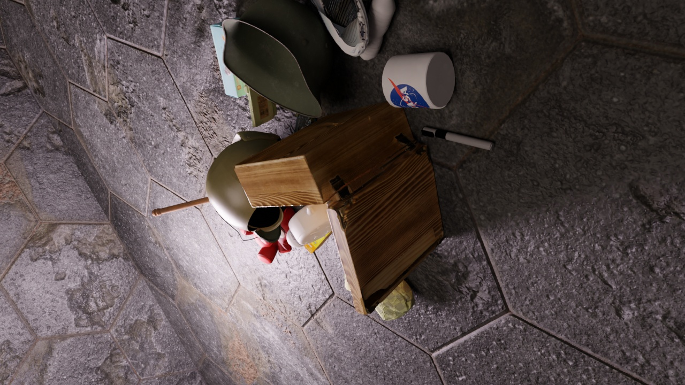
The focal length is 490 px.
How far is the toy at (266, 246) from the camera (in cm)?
140.5
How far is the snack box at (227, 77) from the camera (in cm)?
117.1
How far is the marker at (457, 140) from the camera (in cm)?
89.5
